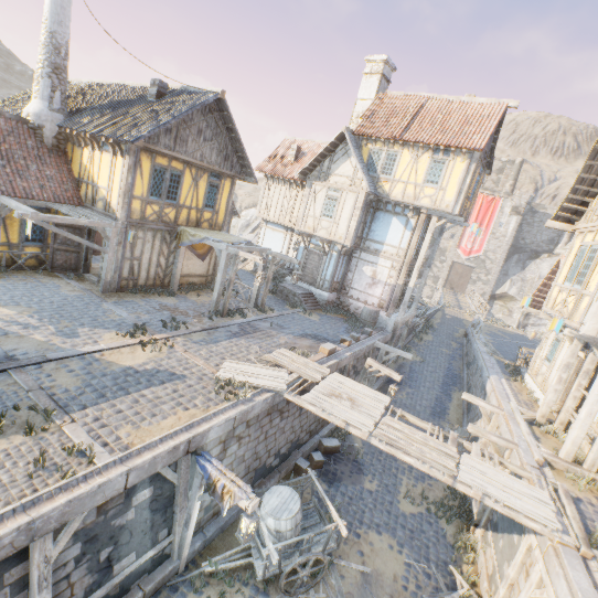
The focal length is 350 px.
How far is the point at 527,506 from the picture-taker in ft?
26.3

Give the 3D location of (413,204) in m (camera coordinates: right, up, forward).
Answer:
(5.94, 4.94, 18.45)

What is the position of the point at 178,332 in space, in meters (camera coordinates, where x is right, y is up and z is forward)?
(-4.21, -1.16, 12.23)

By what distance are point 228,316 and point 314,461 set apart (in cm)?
679

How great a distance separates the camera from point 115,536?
656 cm

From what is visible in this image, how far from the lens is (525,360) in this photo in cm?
1939

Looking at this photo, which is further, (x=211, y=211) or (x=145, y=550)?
(x=211, y=211)

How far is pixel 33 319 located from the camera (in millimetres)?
10491

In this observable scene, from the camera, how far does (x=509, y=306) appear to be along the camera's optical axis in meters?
47.8

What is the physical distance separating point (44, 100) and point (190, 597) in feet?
58.4

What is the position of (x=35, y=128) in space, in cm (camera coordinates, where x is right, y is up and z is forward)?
(-1080, 700, 1416)

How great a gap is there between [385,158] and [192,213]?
10.6 m

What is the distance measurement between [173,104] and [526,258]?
50.5m

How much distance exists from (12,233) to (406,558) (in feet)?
57.3

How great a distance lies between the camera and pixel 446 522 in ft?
38.6

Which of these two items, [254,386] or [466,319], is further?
[466,319]

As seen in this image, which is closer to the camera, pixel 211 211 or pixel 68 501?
pixel 68 501

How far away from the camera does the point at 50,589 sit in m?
5.53

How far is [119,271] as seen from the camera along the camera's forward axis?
562 inches

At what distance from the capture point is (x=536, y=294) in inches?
690

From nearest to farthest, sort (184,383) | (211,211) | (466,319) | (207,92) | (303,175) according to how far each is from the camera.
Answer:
(184,383), (207,92), (211,211), (303,175), (466,319)

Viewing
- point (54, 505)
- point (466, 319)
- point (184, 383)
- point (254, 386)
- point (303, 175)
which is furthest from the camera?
point (466, 319)

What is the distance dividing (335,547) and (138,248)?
1266 centimetres
